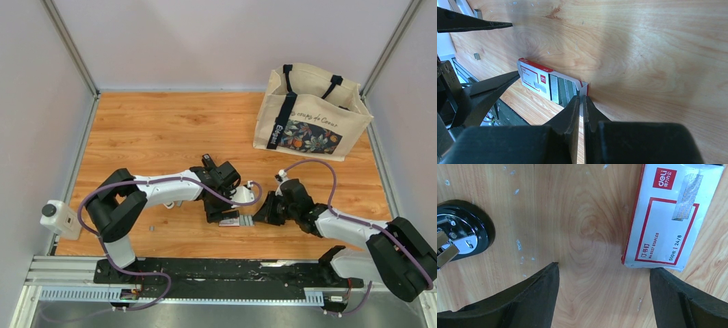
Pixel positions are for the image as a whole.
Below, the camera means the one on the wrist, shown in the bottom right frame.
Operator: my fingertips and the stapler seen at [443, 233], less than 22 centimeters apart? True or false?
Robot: True.
